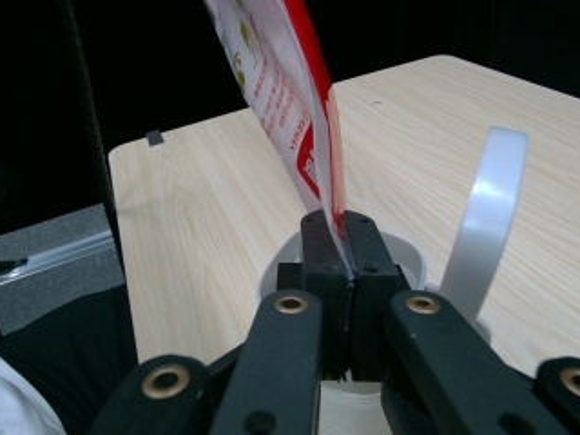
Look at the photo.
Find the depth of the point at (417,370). From the lens, the point at (417,370) is about 2.3 in away.
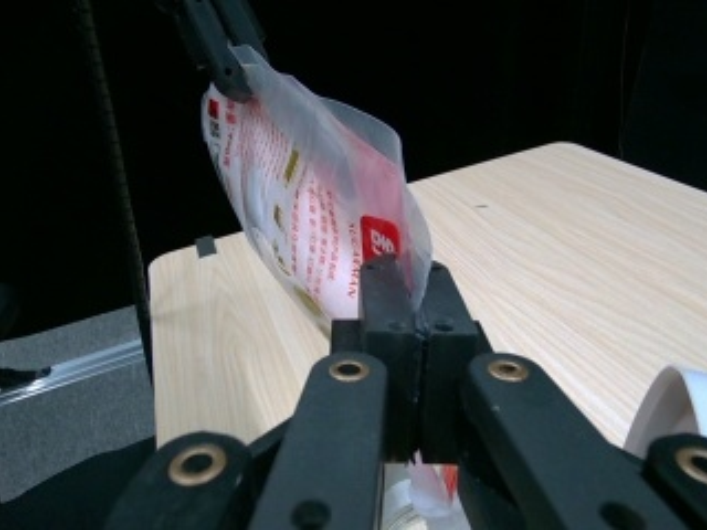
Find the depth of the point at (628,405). From the lens, the point at (628,405) is about 12.2 in away.
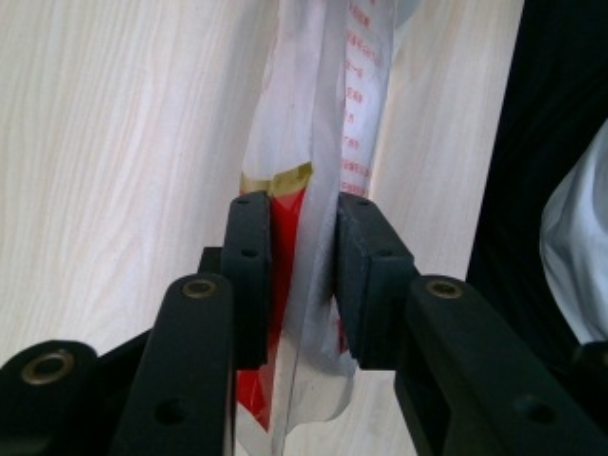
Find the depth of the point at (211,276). From the lens, the point at (211,276) is about 3.0 in away.
